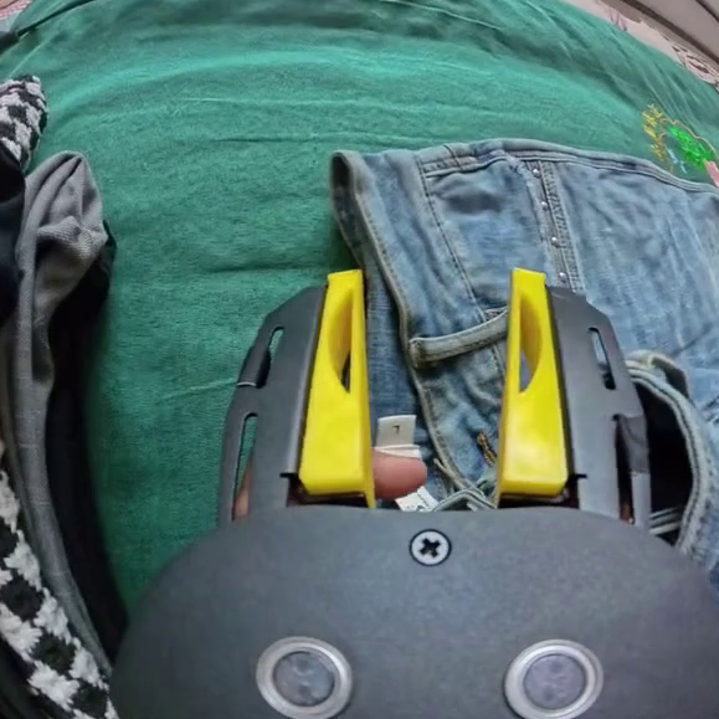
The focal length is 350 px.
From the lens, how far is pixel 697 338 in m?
0.222

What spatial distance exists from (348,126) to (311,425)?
0.222m

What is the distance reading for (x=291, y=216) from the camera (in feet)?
0.652

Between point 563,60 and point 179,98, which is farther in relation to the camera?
point 563,60

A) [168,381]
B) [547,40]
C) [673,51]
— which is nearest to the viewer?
[168,381]

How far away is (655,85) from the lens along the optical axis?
30.5cm

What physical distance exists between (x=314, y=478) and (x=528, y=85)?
401 millimetres

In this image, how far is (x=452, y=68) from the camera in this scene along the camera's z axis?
0.802ft

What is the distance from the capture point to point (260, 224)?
196mm

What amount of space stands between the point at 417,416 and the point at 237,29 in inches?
13.95

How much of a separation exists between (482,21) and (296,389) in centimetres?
44.6

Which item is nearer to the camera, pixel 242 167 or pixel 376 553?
pixel 376 553

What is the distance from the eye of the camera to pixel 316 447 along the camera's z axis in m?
0.076

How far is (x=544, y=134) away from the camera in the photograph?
0.242 m

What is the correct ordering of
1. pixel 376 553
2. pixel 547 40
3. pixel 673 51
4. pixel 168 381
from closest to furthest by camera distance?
1. pixel 376 553
2. pixel 168 381
3. pixel 547 40
4. pixel 673 51

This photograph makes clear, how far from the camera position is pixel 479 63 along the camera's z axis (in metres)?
0.255

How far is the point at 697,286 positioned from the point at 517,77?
0.298 m

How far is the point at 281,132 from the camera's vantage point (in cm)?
20.6

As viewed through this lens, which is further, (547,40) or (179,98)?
(547,40)

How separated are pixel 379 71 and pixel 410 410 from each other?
0.271 meters

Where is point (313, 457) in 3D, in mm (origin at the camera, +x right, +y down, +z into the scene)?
(-10, 21, 75)

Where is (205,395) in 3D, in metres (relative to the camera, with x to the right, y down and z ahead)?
(-0.080, 0.021, 0.179)

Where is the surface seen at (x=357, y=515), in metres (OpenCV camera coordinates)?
(-0.001, 0.027, 0.058)
